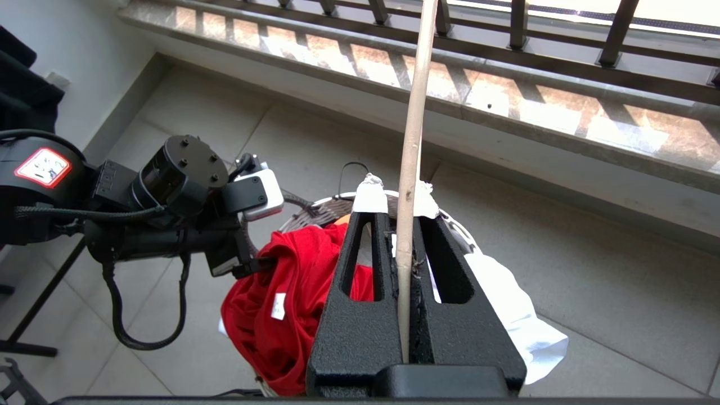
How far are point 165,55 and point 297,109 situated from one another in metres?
0.662

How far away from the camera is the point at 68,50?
1.147 meters

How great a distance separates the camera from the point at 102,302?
1.118m

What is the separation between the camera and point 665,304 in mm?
610

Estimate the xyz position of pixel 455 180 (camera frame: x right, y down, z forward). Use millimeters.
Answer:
(215, -52, 843)

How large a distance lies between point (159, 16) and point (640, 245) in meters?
1.324

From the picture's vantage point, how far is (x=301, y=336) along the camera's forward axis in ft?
1.295

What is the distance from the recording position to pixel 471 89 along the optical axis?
58.6 cm

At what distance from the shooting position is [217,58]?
3.472 ft

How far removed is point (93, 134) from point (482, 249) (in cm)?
137.4

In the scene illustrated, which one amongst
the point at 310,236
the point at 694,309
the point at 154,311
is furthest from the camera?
the point at 154,311

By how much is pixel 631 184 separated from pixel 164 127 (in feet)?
4.513

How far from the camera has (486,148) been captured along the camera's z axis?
69.1cm

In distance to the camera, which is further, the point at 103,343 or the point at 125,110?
the point at 125,110

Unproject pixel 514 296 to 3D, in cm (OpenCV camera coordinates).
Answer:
(16.0, 9.9, 38.3)

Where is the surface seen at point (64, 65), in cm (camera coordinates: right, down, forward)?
(-95.3, -43.9, 115.8)

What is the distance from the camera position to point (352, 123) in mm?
954

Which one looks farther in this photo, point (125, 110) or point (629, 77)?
point (125, 110)

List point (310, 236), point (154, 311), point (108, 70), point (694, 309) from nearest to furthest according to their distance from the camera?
point (310, 236) < point (694, 309) < point (154, 311) < point (108, 70)

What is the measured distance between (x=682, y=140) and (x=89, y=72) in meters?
1.564

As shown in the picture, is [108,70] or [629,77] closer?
[629,77]

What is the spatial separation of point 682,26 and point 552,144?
0.198m

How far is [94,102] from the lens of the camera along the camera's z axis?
1265 millimetres
